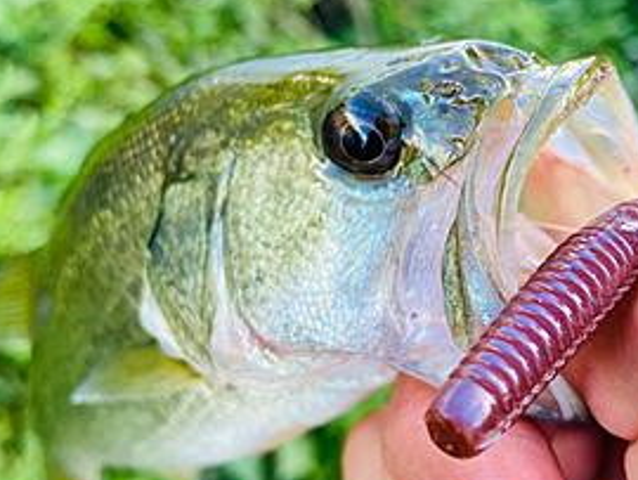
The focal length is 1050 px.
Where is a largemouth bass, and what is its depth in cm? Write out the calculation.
Location: (306, 249)
Edges: (31, 391), (617, 83)
Size in the image = √((617 - 31)² + (391 - 83)²) = 662 px
Physical size ≈ 12.1 cm
Distance from the camera = focal length × physical size / size in the image = 1050 × 12.1 / 662 = 19.2 cm
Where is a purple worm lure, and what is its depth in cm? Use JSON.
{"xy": [561, 315], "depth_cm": 13.5}
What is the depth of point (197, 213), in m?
0.20
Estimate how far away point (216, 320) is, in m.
0.20
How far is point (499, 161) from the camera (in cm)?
16.3
